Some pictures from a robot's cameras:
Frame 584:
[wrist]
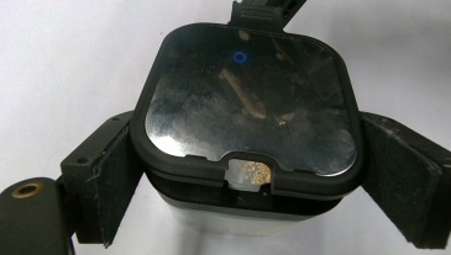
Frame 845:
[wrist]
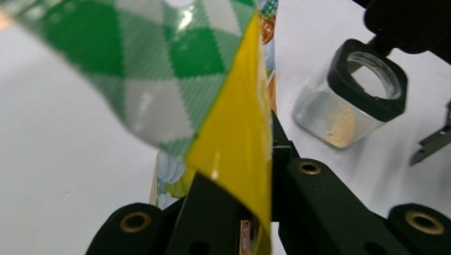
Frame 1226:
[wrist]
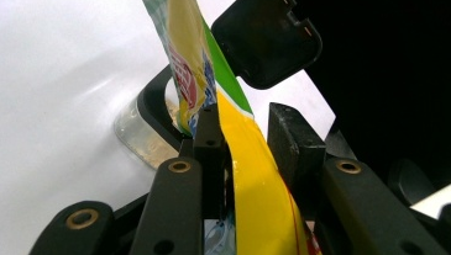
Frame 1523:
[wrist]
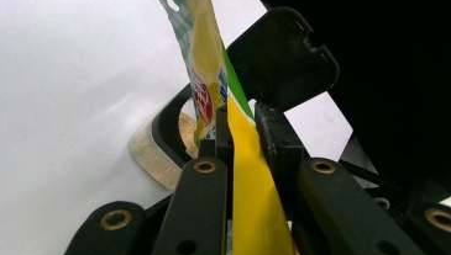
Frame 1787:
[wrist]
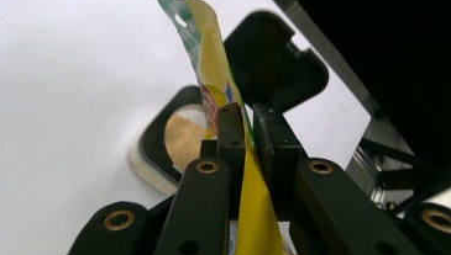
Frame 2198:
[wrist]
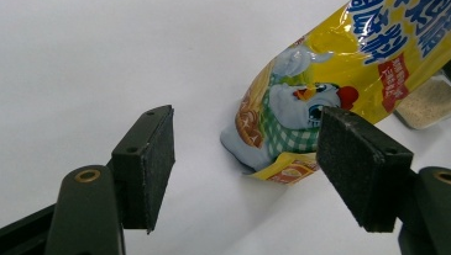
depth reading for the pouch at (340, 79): 0.141 metres
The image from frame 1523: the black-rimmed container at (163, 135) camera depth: 0.190 metres
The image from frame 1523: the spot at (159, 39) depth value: 0.302 metres
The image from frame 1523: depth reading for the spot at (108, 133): 0.245 metres
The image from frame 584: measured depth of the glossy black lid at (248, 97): 0.087 metres
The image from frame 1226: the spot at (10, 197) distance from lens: 0.191 metres
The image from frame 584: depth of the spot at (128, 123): 0.087 metres
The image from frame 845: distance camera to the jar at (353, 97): 0.238 metres
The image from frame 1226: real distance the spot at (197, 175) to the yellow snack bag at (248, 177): 0.016 metres
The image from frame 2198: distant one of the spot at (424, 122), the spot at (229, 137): The spot at (424, 122)
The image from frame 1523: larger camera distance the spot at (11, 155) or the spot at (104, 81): The spot at (104, 81)
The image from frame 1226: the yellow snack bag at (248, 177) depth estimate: 0.078 metres
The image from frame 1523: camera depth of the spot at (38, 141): 0.213 metres
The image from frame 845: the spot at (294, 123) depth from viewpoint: 0.303 metres
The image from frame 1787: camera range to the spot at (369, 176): 1.403 metres
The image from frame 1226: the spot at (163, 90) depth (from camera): 0.196 metres
